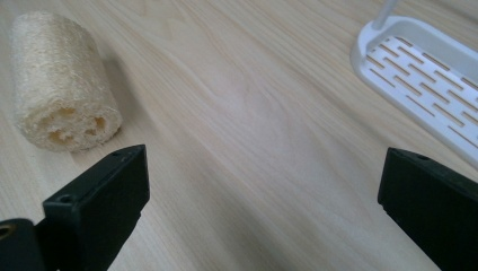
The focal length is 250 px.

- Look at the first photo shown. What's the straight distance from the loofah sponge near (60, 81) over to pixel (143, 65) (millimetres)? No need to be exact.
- Somewhere around 74mm.
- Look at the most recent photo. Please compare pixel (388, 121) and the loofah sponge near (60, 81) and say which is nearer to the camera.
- the loofah sponge near (60, 81)
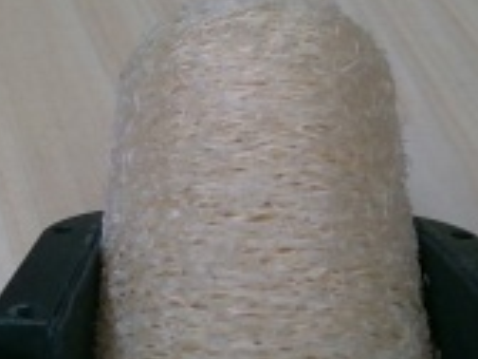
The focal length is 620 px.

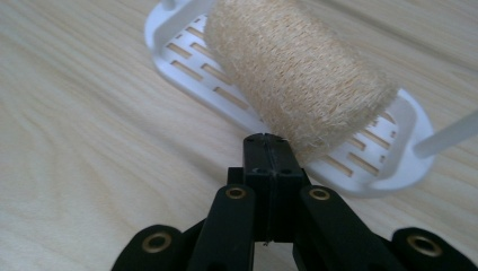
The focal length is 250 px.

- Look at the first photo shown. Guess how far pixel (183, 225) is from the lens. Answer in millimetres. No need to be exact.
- 138mm, roughly.
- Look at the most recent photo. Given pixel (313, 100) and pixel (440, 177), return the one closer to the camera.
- Pixel (313, 100).
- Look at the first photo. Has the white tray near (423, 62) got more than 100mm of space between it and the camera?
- Yes.
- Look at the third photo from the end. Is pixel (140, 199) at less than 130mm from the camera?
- Yes.
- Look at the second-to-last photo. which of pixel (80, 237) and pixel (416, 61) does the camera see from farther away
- Pixel (416, 61) lies farther out.
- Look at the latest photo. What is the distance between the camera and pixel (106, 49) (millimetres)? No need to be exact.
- I'd say 147mm.
